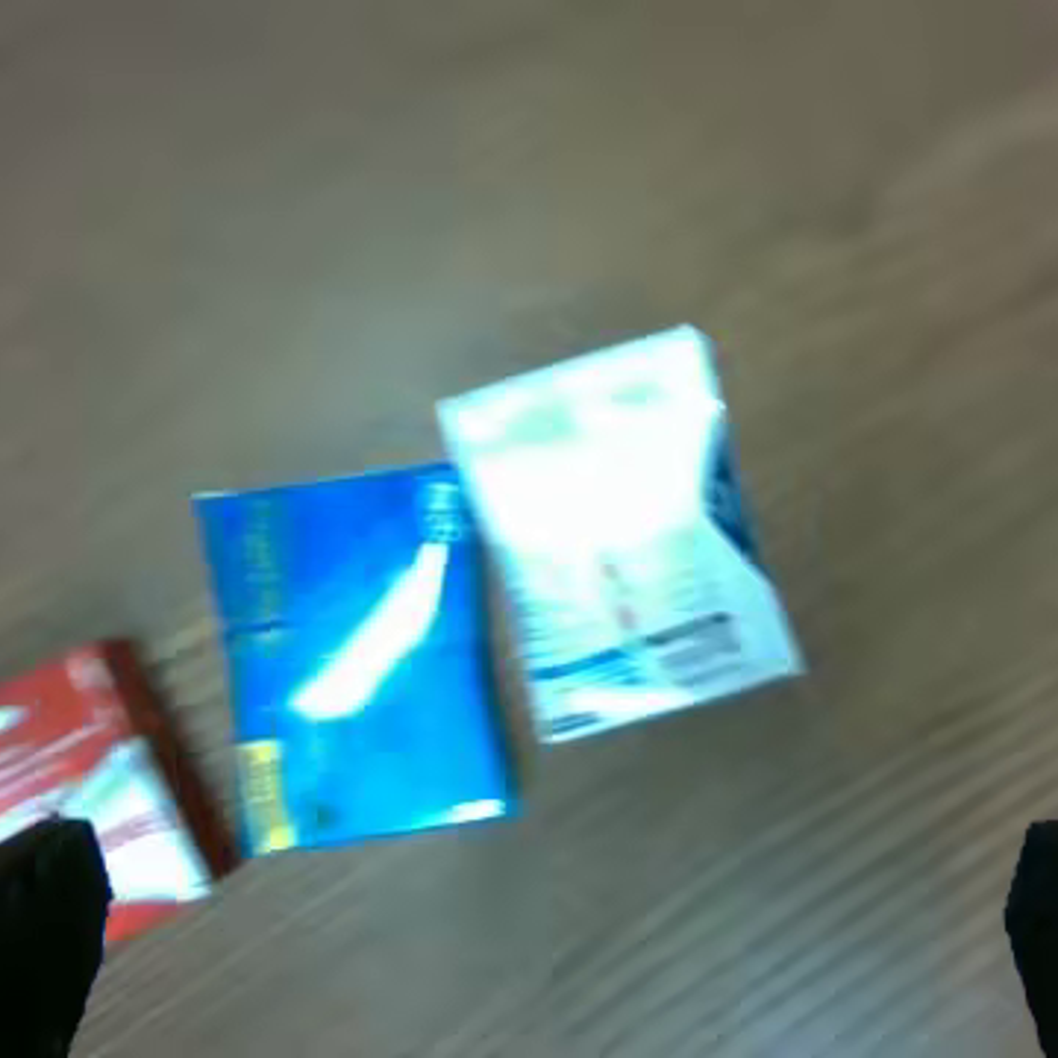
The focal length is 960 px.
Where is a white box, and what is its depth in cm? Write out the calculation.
Pixel: (615, 530)
Endpoints: (567, 359), (670, 711)
Size in pixels = √((670 − 567)² + (711 − 359)²) = 367 px
True size ≈ 11.2 cm
Depth = focal length × true size / size in pixels = 960 × 11.2 / 367 = 29.3 cm
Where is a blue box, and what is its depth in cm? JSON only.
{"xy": [357, 653], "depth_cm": 29.8}
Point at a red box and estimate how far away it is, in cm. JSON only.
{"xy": [54, 780], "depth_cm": 29.7}
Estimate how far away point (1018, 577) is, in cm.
32.6
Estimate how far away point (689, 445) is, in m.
0.29
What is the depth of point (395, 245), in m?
0.33
